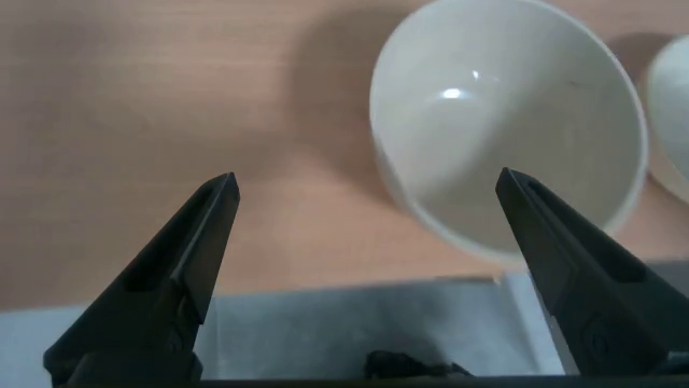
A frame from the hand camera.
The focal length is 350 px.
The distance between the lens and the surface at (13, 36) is 22 cm.
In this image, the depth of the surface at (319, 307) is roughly 93 cm.
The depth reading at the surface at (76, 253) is 19 cm.
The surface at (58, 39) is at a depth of 22 cm.
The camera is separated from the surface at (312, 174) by 22 cm.
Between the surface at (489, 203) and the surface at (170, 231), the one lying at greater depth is the surface at (489, 203).
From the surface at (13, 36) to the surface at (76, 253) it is 15 cm.
